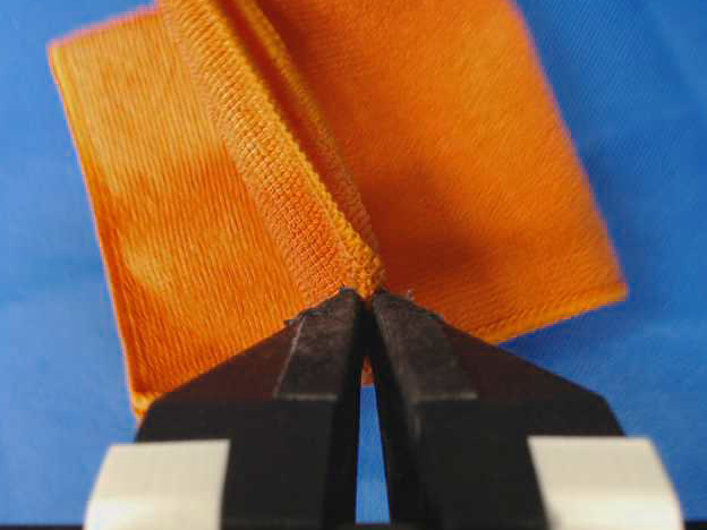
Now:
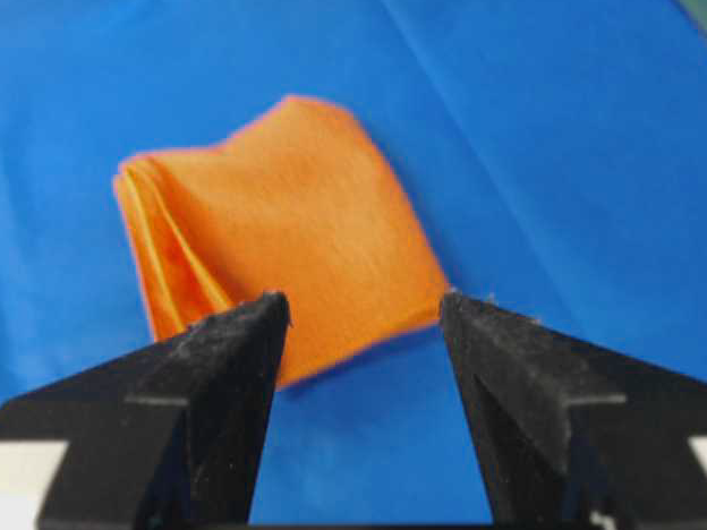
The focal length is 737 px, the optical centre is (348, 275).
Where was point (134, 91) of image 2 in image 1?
out of view
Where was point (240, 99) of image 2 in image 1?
out of view
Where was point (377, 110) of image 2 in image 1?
out of view
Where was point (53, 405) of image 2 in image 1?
on the gripper
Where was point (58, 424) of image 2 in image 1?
on the gripper
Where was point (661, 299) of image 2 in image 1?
out of view
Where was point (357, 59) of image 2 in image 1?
out of view
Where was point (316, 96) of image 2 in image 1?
out of view
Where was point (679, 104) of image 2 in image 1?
out of view
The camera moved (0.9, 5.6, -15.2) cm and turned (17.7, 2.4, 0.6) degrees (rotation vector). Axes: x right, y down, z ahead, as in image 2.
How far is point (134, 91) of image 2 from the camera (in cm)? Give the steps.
In image 1: out of view, so can't triangulate
Depth by eye ≈ 44.9 cm
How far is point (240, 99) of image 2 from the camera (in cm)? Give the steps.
In image 1: out of view, so can't triangulate
Depth by eye ≈ 44.3 cm
